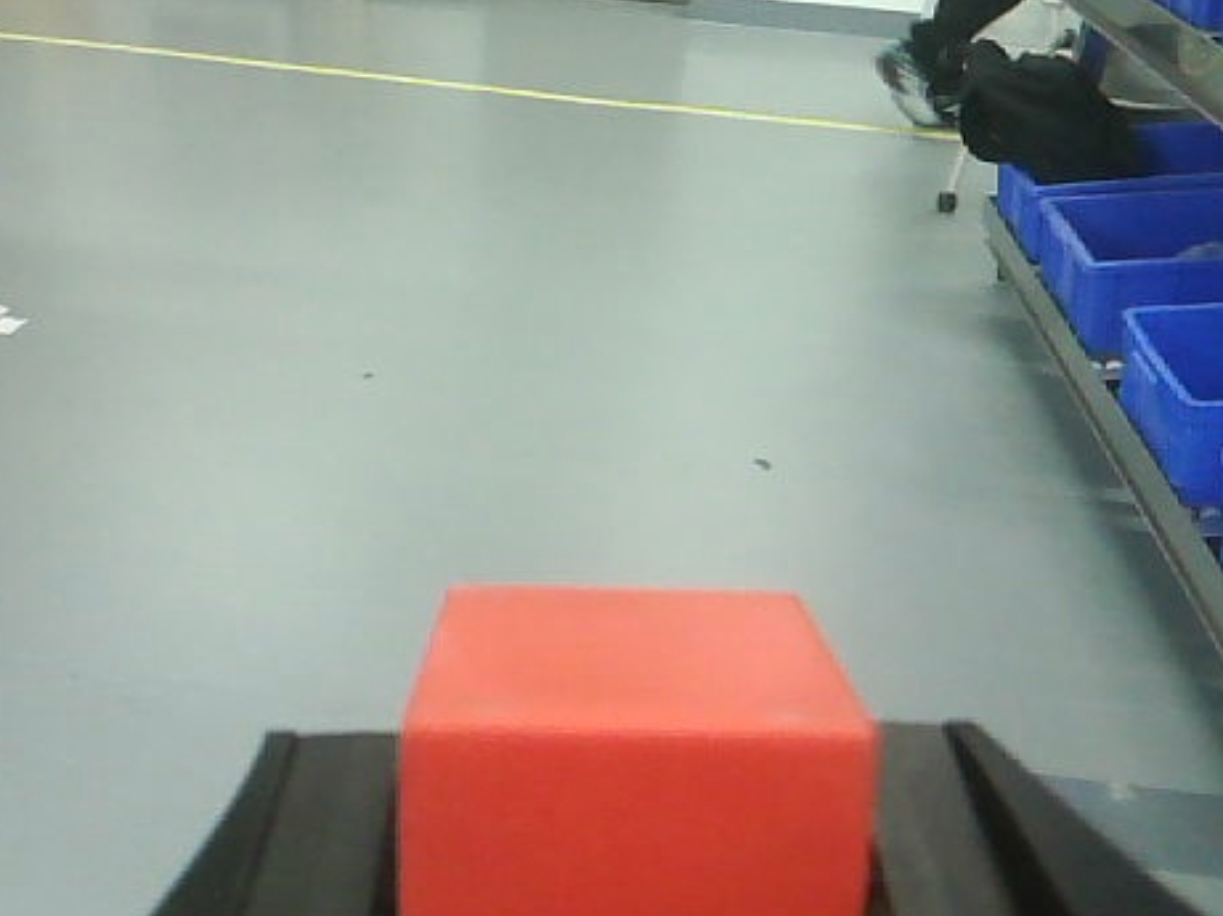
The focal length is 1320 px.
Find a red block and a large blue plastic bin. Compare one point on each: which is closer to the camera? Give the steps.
Red block: at (638, 771), depth ~ 8.9 cm
Large blue plastic bin: at (1192, 399), depth ~ 176.3 cm
Compare the depths: 8.9 < 176.3
Answer: red block
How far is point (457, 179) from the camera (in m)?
3.223
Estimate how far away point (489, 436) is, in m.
2.139
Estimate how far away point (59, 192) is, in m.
2.997
